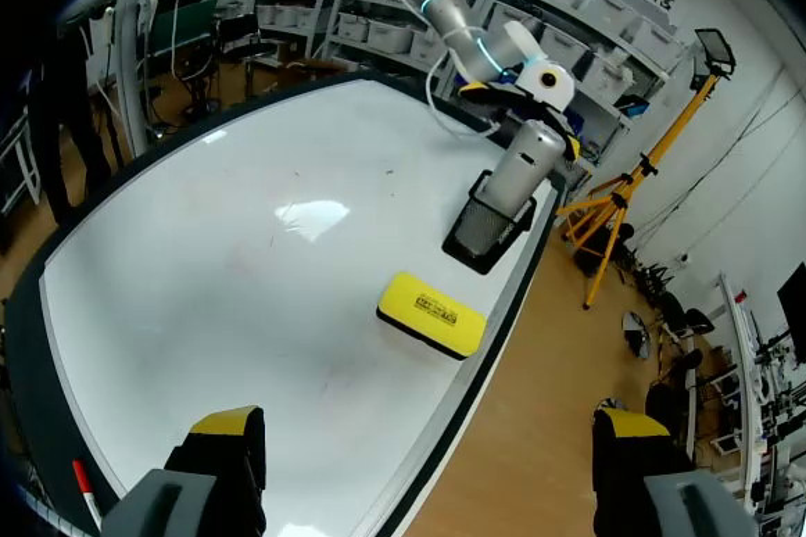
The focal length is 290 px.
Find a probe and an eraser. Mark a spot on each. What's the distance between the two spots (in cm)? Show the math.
Probe: pixel (526, 171), depth ≈ 28.0 cm
Eraser: pixel (429, 314), depth ≈ 29.4 cm
Difference in the image plane ≈ 18.1 cm
Depth difference = 29.4 - 28.0 = 1.4 cm
Straight-line distance = √(difference in the image plane² + depth difference²) = √(18.1² + 1.4²) = 18.2 cm
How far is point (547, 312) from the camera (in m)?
1.495
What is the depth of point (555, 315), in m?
1.503
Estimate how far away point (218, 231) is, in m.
0.286
